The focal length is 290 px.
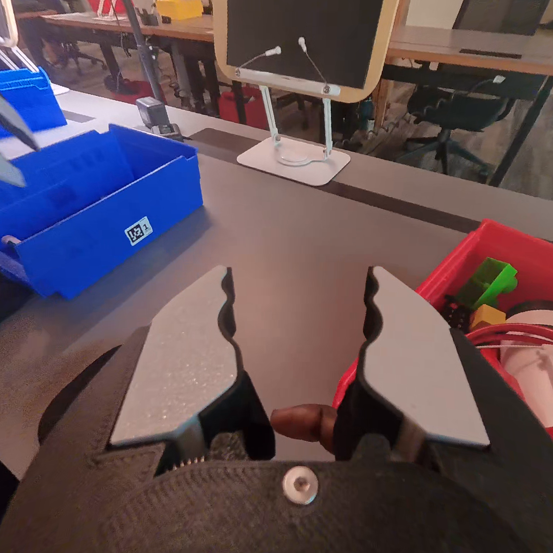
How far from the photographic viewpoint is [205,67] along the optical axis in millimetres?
2380

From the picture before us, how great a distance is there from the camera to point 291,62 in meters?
0.52

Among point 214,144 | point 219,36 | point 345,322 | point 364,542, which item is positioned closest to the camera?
point 364,542

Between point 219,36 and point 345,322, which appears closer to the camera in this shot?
point 345,322

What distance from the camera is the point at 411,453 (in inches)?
2.41

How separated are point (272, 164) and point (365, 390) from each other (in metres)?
0.64

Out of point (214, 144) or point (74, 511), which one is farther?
point (214, 144)

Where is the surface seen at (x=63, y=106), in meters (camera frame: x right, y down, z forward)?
(-0.678, -0.547, 1.021)

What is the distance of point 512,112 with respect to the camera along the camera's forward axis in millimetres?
2797

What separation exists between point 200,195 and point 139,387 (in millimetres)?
502

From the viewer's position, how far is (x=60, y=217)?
538 mm

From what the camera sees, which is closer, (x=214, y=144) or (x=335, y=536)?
(x=335, y=536)

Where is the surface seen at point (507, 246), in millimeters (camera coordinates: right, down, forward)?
(272, -35, 316)

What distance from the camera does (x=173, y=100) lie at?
10.266ft

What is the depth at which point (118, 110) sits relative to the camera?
97.3cm

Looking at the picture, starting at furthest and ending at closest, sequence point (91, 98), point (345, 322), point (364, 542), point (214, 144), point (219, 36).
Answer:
1. point (91, 98)
2. point (214, 144)
3. point (219, 36)
4. point (345, 322)
5. point (364, 542)

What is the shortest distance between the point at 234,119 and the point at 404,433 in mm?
2737

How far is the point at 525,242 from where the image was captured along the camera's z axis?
302 millimetres

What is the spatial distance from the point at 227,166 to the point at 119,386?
0.65 m

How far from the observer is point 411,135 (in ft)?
8.13

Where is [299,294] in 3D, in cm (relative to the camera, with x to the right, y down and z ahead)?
(3.4, 2.6, 39.4)

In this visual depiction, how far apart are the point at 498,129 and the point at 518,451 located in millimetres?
3482

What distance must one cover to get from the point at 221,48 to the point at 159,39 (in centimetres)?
235.6
